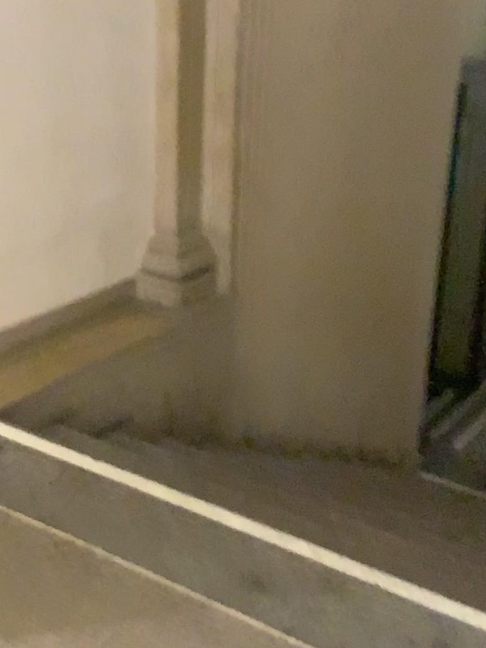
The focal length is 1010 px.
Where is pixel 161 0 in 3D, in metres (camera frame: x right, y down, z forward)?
(-0.32, -1.26, 3.87)

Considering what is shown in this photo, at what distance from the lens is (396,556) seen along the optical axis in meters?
2.94

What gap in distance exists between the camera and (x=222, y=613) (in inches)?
92.9

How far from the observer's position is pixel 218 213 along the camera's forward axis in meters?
4.23

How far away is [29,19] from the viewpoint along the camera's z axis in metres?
3.38

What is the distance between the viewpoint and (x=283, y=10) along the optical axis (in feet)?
13.7

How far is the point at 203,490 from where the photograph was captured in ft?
9.84

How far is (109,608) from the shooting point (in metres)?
2.37

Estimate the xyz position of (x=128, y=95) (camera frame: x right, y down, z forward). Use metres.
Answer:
(-0.45, -0.90, 3.93)

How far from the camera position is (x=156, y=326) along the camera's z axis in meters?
4.02

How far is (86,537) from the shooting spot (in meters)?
2.62

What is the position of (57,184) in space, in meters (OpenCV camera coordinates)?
(-0.69, -0.52, 3.71)

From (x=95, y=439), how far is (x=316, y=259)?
5.65 feet
